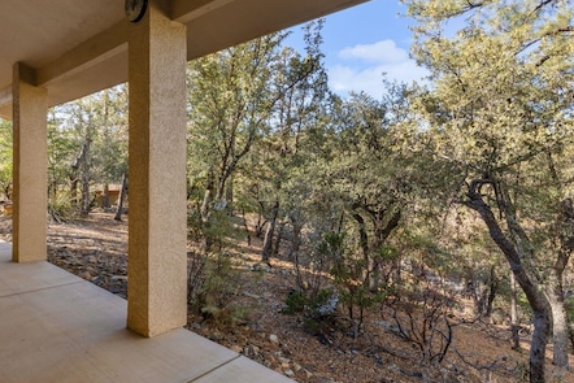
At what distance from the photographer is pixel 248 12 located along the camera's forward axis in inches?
78.1

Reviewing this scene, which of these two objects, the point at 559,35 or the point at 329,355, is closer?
the point at 329,355

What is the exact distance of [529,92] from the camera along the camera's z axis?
4.21 metres

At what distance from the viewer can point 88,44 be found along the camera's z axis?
2668 mm

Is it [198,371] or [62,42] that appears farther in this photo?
[62,42]

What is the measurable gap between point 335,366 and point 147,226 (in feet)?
7.18

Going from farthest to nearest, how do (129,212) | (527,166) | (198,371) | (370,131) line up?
1. (370,131)
2. (527,166)
3. (129,212)
4. (198,371)

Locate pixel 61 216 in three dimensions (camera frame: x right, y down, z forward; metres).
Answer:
(-5.93, 0.62, 8.14)

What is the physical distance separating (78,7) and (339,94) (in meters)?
5.45

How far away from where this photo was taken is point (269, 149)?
7.71 meters

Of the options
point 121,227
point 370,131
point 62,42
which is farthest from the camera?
point 121,227

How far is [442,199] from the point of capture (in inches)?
181

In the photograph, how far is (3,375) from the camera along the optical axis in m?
1.64

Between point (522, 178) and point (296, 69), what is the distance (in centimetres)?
476

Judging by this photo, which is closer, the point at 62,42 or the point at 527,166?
the point at 62,42

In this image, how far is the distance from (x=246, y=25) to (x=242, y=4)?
0.26 m

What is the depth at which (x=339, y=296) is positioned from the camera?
378 centimetres

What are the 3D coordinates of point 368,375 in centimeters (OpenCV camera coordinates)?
(77, 171, 284)

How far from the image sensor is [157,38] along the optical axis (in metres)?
1.94

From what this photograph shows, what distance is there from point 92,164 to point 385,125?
882 centimetres

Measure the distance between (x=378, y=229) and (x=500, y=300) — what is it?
870cm

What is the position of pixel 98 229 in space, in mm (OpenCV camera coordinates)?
(-4690, 908, 7670)

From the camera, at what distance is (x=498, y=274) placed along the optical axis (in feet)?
30.3
